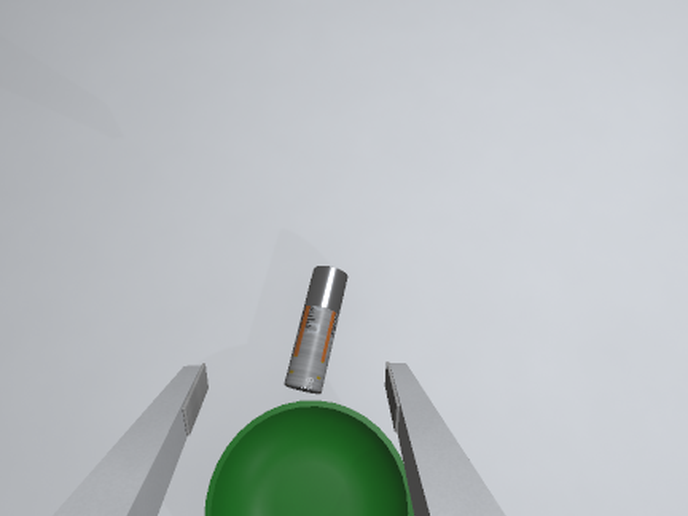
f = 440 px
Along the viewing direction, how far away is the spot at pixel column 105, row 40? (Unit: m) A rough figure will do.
0.35 meters

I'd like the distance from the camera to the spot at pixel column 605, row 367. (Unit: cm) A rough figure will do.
25 centimeters

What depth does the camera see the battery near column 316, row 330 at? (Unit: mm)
239 millimeters

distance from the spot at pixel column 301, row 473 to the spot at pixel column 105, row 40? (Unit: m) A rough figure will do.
0.34 meters

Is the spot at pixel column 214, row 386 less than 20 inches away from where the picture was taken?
yep

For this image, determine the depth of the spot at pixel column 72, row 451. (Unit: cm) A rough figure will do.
23 centimeters

